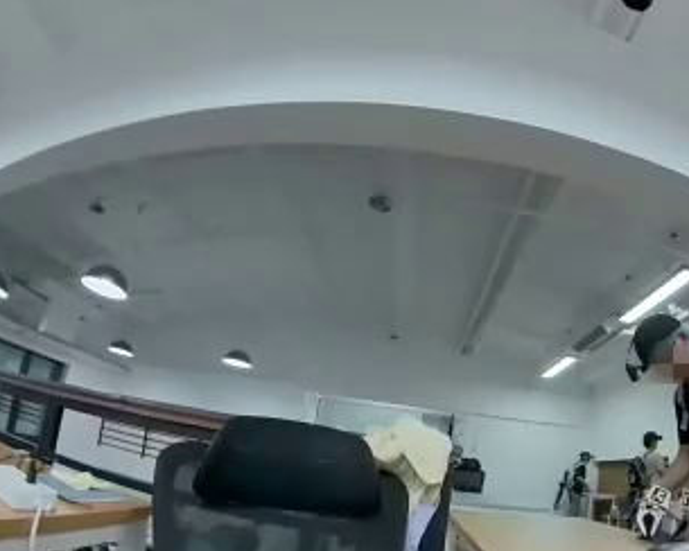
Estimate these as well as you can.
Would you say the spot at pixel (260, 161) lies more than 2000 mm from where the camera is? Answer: Yes.
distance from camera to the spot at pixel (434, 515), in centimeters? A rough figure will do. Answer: 60 cm.
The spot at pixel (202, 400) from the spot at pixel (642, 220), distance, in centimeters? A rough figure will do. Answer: 672 cm.
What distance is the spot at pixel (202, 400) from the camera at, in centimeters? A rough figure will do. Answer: 570 cm.
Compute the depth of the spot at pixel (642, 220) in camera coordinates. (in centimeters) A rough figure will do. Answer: 262 cm.
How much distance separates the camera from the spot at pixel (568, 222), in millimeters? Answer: 3050 mm.
